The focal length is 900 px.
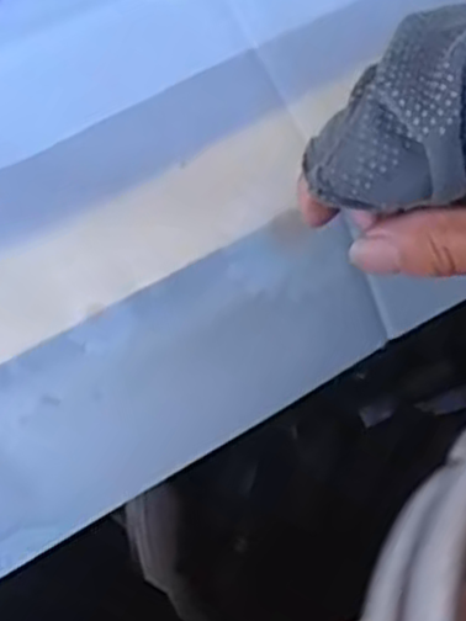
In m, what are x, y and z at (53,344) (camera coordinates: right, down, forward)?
(-0.058, 0.010, 0.312)

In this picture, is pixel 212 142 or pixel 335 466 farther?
pixel 335 466

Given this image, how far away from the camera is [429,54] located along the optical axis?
24.5 centimetres

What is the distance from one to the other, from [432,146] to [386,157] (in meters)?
0.014

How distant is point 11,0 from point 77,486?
0.182 meters

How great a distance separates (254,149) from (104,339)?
0.272 feet

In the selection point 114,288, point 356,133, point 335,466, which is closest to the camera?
point 356,133

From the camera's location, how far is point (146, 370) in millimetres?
323

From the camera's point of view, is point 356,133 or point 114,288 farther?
point 114,288

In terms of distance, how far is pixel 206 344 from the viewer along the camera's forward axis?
12.78 inches

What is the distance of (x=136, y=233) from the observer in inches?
12.45

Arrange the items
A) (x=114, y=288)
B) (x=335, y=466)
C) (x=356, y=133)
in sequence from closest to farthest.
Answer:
(x=356, y=133), (x=114, y=288), (x=335, y=466)

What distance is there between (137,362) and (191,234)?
0.048m

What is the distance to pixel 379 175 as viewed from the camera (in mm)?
240

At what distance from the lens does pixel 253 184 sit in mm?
315

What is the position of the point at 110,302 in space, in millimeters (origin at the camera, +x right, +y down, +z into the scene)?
(-40, -3, 312)

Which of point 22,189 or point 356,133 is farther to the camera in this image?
point 22,189

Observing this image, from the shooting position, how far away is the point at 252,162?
318 millimetres

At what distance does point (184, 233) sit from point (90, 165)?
4.2 cm

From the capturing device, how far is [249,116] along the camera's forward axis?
32.2 cm

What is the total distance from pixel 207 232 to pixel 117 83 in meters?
0.067

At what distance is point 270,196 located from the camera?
0.313m

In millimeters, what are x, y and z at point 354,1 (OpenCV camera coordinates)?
(45, -115, 325)
